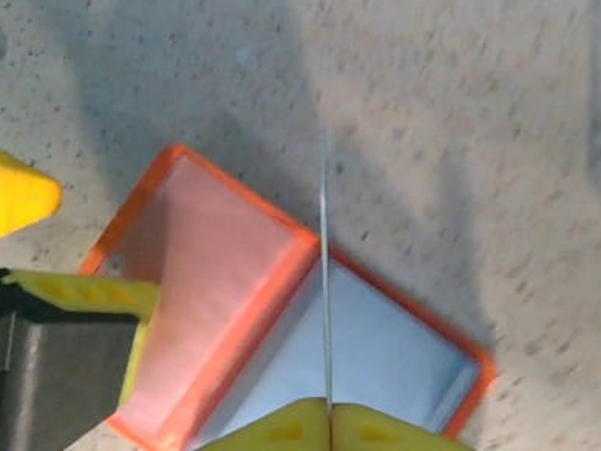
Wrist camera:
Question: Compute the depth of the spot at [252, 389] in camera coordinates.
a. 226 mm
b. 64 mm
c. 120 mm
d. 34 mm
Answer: a

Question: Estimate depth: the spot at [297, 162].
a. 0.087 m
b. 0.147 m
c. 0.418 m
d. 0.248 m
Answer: d

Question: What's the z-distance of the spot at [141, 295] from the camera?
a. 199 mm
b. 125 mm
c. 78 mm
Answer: a

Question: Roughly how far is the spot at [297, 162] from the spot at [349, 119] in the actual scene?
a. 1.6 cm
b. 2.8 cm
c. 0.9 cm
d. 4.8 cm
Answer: b

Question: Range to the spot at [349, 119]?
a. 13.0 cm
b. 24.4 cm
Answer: b

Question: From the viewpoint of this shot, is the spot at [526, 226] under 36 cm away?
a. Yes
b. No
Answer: a

